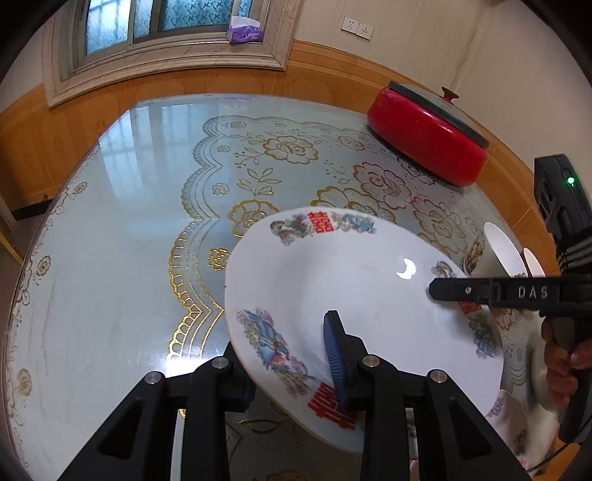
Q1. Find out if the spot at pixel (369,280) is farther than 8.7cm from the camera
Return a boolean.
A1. True

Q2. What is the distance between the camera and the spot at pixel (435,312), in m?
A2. 0.154m.

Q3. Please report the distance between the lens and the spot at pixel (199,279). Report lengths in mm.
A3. 166mm.

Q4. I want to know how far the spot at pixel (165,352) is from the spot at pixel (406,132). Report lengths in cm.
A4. 50.0cm.

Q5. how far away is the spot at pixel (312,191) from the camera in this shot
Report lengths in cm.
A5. 25.9cm.

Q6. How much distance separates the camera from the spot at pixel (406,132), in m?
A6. 0.362m.

